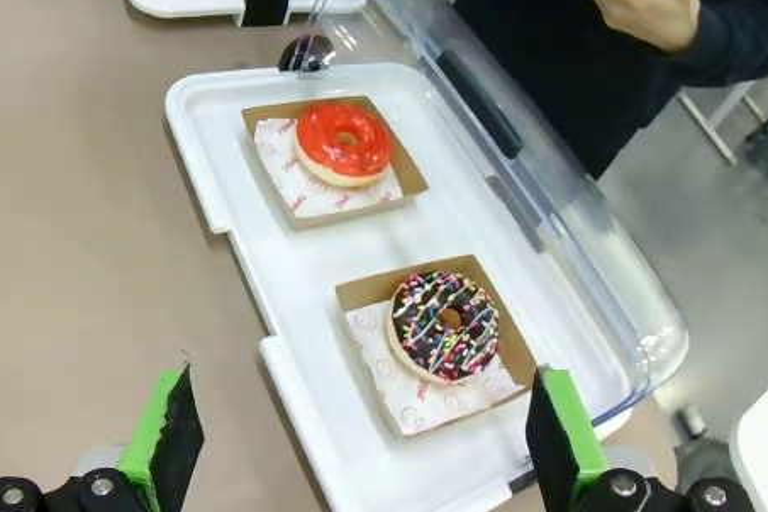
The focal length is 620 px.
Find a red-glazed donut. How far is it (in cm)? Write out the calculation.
Pixel: (343, 144)
Edge pixels: (297, 144), (390, 144)
Size in pixels = 390 - 297 = 93 px
Physical size ≈ 8.9 cm
Distance from the camera = focal length * physical size / size in pixels = 620 * 8.9 / 93 = 59.3 cm
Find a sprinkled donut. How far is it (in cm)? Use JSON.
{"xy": [445, 319], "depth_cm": 47.4}
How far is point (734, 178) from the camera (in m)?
2.75
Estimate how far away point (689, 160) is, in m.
2.66
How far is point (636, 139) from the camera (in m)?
2.59
